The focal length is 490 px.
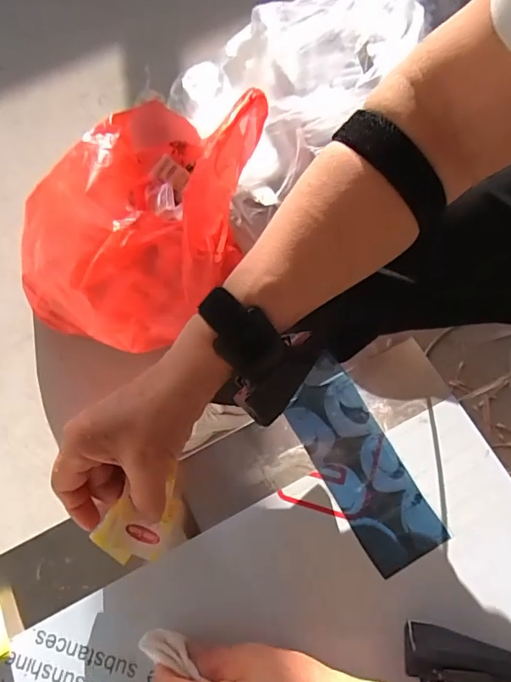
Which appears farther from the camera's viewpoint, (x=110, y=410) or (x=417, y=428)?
(x=417, y=428)

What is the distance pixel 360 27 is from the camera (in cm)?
77.3

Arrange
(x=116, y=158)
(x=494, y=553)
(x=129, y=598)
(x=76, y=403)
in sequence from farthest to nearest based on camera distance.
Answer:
(x=76, y=403) > (x=116, y=158) > (x=494, y=553) > (x=129, y=598)

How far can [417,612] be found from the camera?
1.102 feet

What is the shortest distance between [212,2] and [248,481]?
1.096m

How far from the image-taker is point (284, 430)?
0.380m

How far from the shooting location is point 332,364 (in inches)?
15.74

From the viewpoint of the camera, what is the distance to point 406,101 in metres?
0.272

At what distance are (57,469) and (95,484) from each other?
1.31 inches

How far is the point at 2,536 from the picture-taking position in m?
0.771

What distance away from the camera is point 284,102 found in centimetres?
79.9

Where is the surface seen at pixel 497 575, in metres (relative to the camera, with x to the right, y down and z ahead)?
(0.174, 0.171, 0.353)

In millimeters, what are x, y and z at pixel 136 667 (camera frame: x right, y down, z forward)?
(-83, 227, 312)

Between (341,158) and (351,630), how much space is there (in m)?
0.305

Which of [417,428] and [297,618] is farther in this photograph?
[417,428]

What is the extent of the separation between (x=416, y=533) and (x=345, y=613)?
78 millimetres

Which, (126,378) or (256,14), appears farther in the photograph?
(126,378)

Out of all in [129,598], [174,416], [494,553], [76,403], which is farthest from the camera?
[76,403]

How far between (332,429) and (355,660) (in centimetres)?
16.1

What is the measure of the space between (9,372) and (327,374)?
0.674 metres

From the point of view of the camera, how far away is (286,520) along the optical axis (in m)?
0.357

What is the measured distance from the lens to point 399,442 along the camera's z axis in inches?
15.11

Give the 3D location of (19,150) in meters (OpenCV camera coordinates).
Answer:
(-0.491, -0.389, 1.008)
